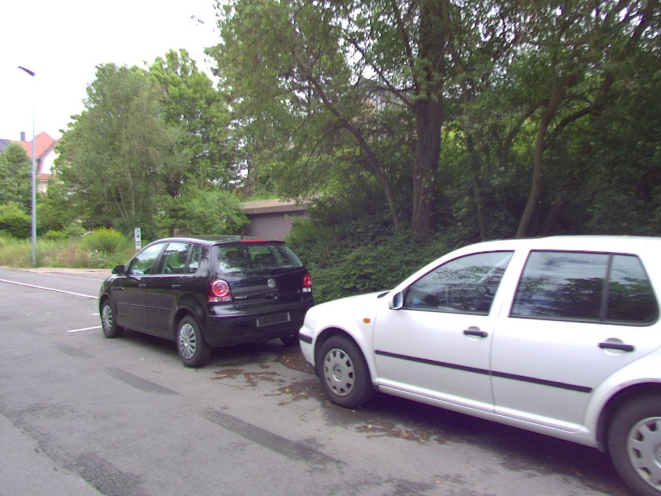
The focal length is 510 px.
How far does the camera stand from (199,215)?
2454cm

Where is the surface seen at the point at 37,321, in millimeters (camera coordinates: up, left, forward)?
(-1193, 4947, 9013)

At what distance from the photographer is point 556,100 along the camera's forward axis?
6764 millimetres

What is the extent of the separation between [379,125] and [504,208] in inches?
160

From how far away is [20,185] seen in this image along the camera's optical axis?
5218 centimetres

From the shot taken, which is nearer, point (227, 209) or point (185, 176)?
point (227, 209)

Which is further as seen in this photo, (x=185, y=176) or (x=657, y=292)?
(x=185, y=176)

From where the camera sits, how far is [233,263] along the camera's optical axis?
6120 mm

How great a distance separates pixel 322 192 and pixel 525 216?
719 cm

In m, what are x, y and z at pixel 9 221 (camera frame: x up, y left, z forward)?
(1.94, 23.34, 38.78)

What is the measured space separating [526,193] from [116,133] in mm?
24235

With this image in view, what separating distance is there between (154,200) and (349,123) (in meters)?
17.4

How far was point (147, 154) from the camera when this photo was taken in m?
25.4

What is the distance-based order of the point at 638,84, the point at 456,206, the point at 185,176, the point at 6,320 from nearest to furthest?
1. the point at 638,84
2. the point at 456,206
3. the point at 6,320
4. the point at 185,176

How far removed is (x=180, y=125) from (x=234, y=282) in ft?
86.0

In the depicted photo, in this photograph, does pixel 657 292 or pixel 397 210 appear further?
pixel 397 210

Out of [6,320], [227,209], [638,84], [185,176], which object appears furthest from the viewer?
[185,176]

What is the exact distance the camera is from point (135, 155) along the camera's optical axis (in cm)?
2421

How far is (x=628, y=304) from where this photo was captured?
4032mm

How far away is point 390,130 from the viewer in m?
11.0

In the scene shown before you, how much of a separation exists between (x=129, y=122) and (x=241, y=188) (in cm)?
802

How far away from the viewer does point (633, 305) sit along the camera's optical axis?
4.02 metres

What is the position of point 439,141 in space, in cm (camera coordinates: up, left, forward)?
(182, -193, 883)
